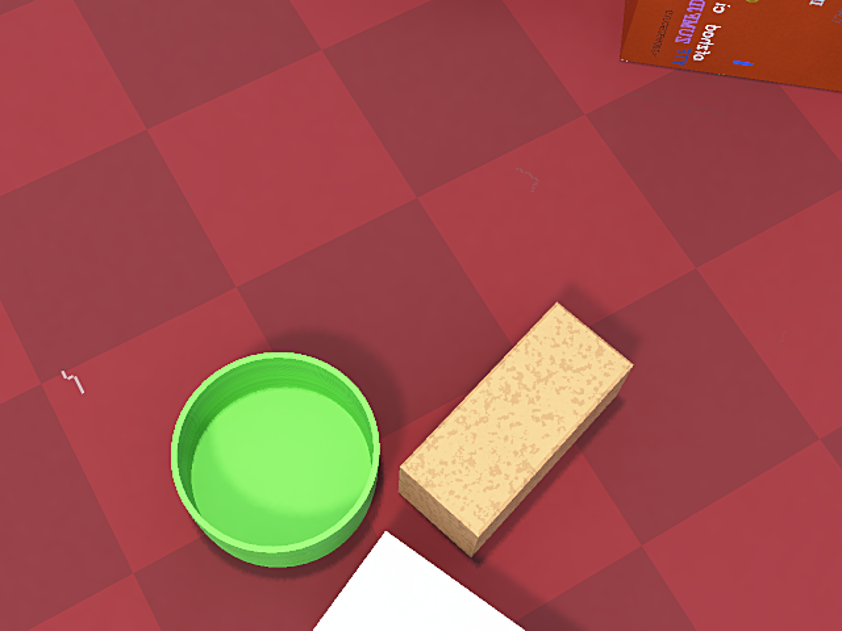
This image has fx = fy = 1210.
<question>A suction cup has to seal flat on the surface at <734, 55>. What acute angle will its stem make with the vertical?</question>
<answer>about 90°</answer>
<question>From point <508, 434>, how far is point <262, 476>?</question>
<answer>about 5.8 cm</answer>
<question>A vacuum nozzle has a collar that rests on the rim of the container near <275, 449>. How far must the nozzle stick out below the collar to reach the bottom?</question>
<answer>about 1.8 cm</answer>
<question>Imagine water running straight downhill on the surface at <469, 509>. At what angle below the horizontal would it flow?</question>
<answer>about 0°</answer>
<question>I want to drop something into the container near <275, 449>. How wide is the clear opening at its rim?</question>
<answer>about 4.2 cm</answer>
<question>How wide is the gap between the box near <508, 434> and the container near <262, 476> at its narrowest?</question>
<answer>about 0.5 cm</answer>
